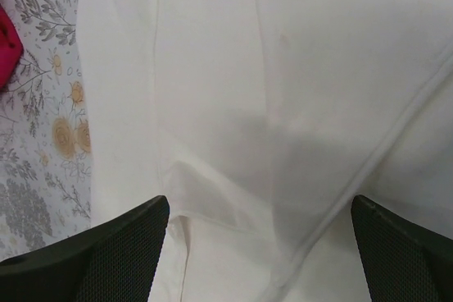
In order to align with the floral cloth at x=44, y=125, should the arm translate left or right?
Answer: Left
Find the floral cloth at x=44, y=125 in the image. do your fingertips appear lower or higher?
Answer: Lower
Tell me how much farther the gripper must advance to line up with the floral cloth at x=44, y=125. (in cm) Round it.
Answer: ~15cm
